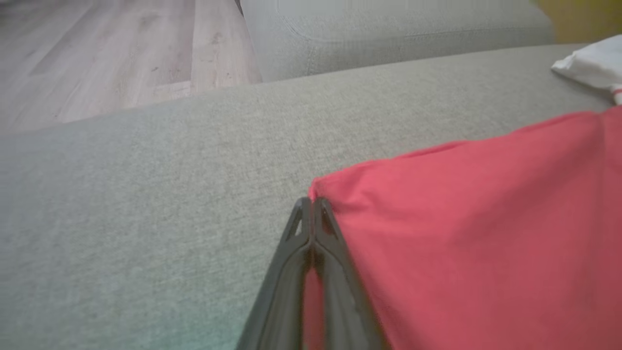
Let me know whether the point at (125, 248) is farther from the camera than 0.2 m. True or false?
false
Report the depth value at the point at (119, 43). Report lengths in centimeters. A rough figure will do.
roughly 110 cm
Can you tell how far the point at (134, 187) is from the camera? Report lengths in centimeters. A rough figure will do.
roughly 12 cm
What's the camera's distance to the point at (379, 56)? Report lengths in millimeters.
roughly 353 mm
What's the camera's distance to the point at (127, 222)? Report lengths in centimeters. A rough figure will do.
roughly 11 cm
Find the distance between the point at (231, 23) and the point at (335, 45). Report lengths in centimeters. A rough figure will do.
roughly 120 cm
